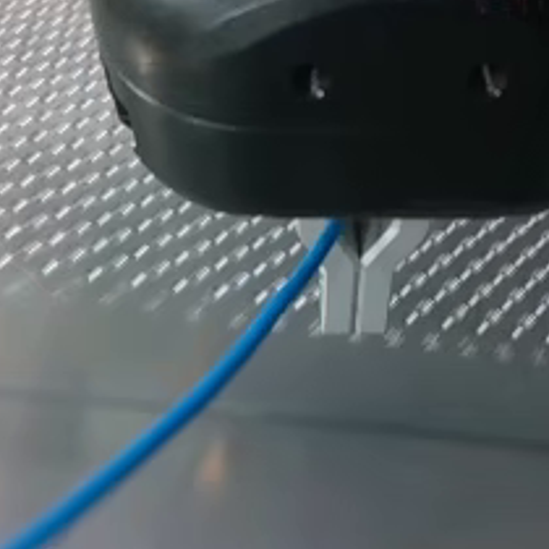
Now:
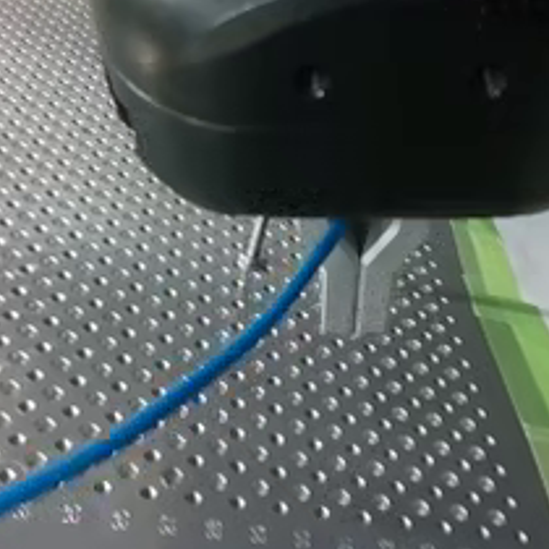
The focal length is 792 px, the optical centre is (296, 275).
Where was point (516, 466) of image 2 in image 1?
out of view
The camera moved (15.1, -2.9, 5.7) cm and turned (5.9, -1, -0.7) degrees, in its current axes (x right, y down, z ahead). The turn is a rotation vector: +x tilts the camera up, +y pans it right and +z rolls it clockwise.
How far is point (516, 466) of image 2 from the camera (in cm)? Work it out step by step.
In image 1: out of view, so can't triangulate
Depth by eye ≈ 42.4 cm
